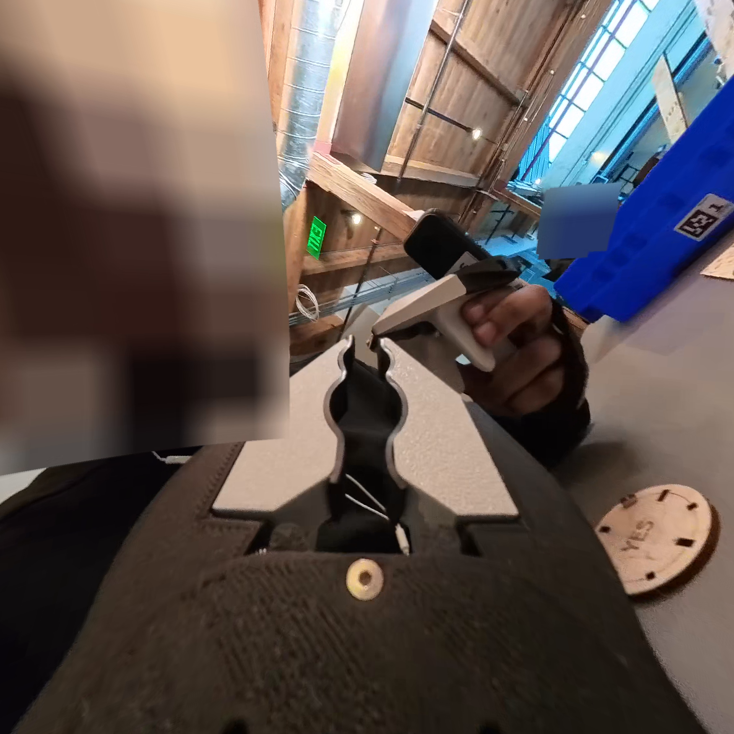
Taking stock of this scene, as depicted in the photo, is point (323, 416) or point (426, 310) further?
point (426, 310)

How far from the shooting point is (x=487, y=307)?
0.184 m

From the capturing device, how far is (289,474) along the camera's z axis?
71 mm

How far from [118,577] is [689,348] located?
0.314 meters

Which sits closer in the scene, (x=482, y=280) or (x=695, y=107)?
(x=482, y=280)

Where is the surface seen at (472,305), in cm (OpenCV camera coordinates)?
(6.3, -3.7, 18.4)

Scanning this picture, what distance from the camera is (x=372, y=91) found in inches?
85.45

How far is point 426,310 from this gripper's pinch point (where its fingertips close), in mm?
37

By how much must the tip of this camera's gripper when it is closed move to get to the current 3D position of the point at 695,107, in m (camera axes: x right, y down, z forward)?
(4.616, -3.639, 4.179)

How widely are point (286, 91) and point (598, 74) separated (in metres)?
5.857

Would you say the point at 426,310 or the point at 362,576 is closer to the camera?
the point at 362,576

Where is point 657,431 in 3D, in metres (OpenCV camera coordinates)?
(0.161, 0.036, 0.171)

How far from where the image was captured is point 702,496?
0.112 m

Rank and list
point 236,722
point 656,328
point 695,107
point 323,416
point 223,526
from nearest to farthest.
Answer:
point 236,722 → point 223,526 → point 323,416 → point 656,328 → point 695,107

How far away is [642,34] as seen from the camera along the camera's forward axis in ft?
14.413

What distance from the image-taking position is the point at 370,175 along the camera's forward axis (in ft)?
10.627

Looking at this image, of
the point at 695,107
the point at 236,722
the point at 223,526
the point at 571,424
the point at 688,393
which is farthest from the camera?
the point at 695,107

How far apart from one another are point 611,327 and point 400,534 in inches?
18.30

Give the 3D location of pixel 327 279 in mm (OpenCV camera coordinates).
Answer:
(-565, -1241, 4358)

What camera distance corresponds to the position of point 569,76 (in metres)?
4.618

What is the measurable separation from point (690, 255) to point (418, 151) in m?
4.599

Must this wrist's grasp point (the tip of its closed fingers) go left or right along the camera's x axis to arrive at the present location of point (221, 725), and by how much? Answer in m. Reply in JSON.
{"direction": "left", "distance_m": 0.017}

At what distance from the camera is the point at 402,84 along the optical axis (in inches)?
82.21

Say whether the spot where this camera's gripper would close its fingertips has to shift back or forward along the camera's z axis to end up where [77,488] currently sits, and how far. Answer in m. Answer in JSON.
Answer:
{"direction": "forward", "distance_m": 0.074}

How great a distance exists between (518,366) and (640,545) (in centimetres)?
10.9

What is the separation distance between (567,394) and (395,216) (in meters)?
2.187

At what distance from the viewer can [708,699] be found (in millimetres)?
73
